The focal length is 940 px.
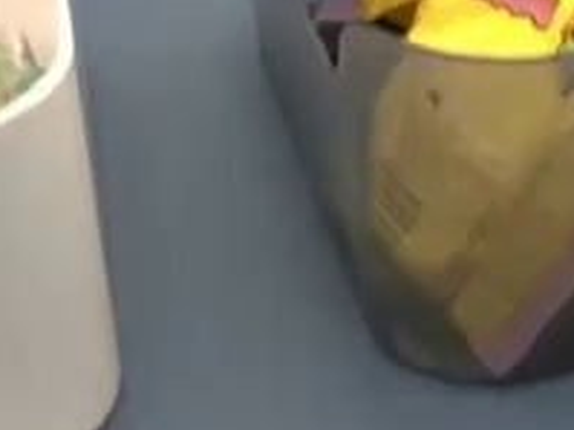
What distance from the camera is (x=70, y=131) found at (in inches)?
5.72

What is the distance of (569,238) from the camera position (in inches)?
6.61

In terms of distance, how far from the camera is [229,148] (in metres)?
0.273

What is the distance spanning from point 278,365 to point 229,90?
0.118m

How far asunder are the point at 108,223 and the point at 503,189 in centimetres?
12.5

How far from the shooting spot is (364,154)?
171mm

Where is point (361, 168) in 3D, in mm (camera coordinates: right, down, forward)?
(14, -8, 175)

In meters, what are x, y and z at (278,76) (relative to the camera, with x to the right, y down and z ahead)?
(-0.002, -0.040, 0.286)

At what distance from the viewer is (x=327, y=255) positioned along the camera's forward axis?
0.764 ft

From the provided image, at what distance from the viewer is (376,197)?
17.3cm

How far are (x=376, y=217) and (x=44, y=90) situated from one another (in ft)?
0.218

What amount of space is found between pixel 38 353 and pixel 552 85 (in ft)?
0.309

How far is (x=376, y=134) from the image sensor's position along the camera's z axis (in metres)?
0.163

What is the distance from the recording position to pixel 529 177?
0.516 feet

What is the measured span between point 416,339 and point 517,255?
3.2cm

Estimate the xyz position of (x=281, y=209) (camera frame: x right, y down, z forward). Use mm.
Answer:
(-1, -1, 249)

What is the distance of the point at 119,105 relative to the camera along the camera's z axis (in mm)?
297

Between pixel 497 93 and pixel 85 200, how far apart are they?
2.67 inches
